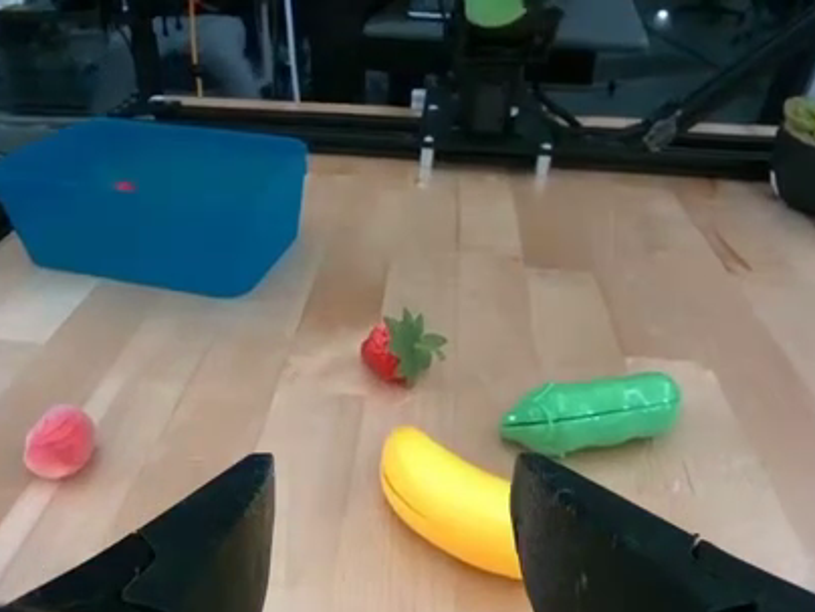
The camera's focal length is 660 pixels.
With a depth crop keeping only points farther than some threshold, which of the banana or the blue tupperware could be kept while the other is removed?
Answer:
The blue tupperware.
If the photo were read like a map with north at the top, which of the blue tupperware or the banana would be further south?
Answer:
The banana.
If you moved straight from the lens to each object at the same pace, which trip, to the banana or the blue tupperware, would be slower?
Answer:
The blue tupperware.
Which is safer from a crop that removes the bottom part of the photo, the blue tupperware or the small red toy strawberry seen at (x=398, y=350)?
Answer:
The blue tupperware.
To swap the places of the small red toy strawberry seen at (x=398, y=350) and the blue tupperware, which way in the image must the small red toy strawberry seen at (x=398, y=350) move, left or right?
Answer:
Left.
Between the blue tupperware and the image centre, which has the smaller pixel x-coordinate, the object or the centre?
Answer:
The object.
